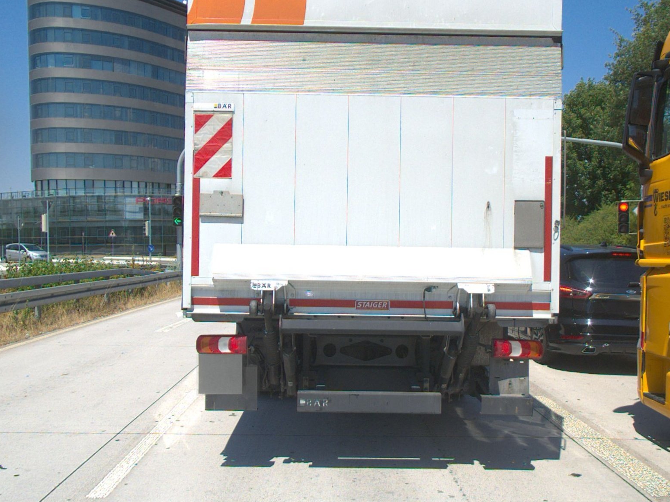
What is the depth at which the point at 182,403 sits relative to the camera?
6.96 meters

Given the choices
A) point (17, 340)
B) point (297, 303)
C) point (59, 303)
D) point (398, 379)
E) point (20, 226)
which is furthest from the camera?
point (20, 226)

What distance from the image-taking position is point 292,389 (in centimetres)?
503

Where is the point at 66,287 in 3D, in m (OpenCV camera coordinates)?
(-5.55, 0.73, 14.45)

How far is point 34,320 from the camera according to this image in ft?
43.7

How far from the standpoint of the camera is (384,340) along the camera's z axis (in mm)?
5490

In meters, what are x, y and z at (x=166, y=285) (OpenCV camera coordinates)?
(-5.71, 1.13, 23.71)

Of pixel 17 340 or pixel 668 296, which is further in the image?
pixel 17 340

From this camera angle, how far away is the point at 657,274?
5.72 metres

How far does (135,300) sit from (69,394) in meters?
11.4

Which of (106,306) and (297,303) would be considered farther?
(106,306)

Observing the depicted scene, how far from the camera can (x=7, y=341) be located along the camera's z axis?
11.2m

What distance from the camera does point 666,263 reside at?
5.55 m

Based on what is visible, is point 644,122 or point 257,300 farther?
point 644,122

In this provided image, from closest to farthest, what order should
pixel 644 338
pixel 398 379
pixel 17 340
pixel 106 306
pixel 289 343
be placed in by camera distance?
pixel 398 379 < pixel 644 338 < pixel 289 343 < pixel 17 340 < pixel 106 306

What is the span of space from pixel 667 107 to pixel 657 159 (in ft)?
1.44

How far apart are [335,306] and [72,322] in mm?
10659

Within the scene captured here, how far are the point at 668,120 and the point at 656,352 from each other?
1.81m

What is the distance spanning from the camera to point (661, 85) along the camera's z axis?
5.75 m

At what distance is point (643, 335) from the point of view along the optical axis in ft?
19.1

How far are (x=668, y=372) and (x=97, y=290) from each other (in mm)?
13482

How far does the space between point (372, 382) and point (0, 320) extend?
9.66 metres

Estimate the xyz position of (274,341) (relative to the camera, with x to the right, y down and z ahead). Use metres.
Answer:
(-0.60, 0.85, 6.90)
